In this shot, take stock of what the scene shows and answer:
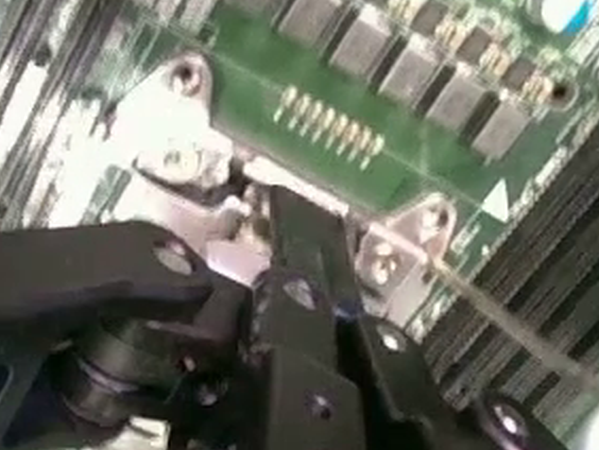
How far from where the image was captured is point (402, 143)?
0.542ft

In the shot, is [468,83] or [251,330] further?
[468,83]

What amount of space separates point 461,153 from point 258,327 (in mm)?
76

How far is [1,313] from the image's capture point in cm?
8.3

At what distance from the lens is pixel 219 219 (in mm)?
162

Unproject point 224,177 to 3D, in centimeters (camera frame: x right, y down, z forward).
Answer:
(-1.5, -0.9, 16.2)

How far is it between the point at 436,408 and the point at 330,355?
0.053 feet

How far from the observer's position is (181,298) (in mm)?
111

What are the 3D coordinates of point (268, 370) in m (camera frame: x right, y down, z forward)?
(-0.004, 0.016, 0.094)

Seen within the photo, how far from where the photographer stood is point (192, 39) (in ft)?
0.500

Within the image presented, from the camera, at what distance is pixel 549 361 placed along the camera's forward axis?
190 millimetres

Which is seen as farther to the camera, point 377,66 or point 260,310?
point 377,66

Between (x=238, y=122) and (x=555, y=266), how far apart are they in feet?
0.238

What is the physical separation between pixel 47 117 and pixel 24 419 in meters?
0.071

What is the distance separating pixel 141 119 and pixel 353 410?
0.082 meters

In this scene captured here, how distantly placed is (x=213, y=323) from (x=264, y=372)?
0.076ft

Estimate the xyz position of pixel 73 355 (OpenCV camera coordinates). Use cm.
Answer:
(-2.9, 1.7, 10.7)

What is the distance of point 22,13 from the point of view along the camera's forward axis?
147 mm

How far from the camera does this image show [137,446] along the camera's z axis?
0.185 metres

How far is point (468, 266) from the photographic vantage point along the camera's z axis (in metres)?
0.179

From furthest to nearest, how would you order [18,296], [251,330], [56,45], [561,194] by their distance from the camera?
1. [561,194]
2. [56,45]
3. [251,330]
4. [18,296]

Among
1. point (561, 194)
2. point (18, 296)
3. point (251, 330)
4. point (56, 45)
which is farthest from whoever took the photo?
point (561, 194)
